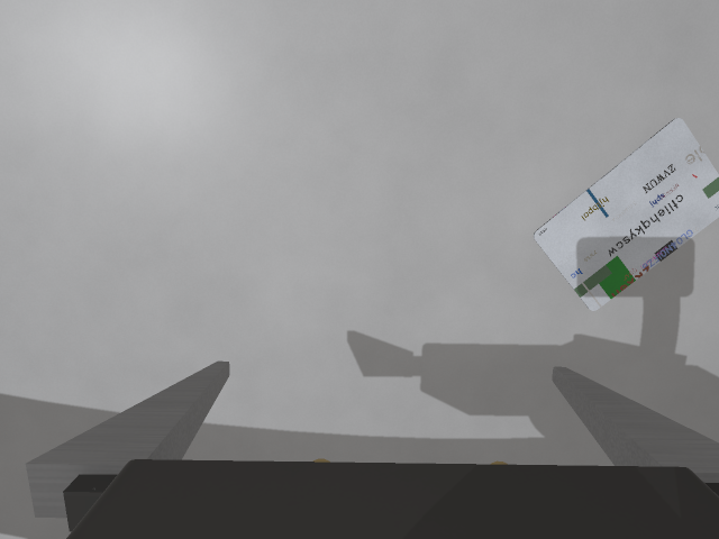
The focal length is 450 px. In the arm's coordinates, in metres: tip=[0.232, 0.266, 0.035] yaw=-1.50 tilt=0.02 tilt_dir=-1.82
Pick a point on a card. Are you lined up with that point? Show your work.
Card: at (635, 216)
Where the gripper would land: (380, 298)
Error right in the picture ≈ 0.123 m
Error up in the picture ≈ 0.044 m
Picture right, in the arm's axes = (cos(yaw), sin(yaw)) = (cos(-1.50), sin(-1.50)) = (0.071, -0.997)
Picture up, in the arm's axes = (-sin(yaw), cos(yaw)) = (0.997, 0.071)
Move = error right × picture right + error up × picture up = 0.123 × (0.071, -0.997) + 0.044 × (0.997, 0.071) = (0.053, -0.120) m
Target = tip + move = (0.232, 0.266) + (0.053, -0.120) = (0.285, 0.146) m
Distance to move = √(0.053² + (-0.120)²) = 0.131 m
Lined up (within 0.02 m)? 0.131 ≥ 0.02, so no
